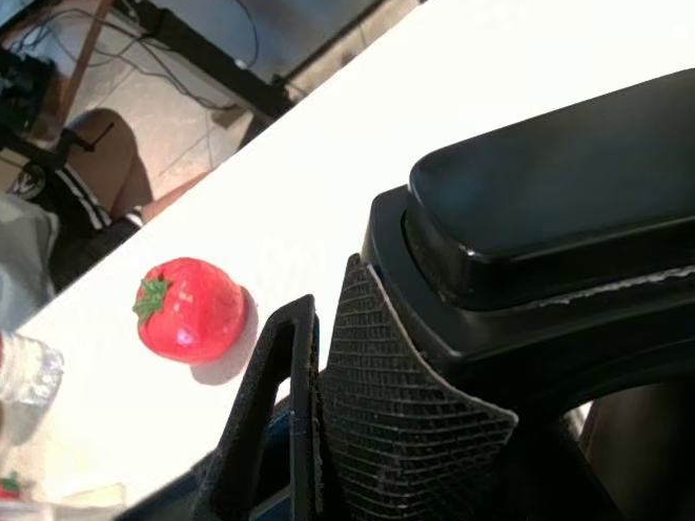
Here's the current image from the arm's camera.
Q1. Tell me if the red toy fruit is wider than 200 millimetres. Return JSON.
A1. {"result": false}

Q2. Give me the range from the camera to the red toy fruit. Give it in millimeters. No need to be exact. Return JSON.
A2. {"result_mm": 459}

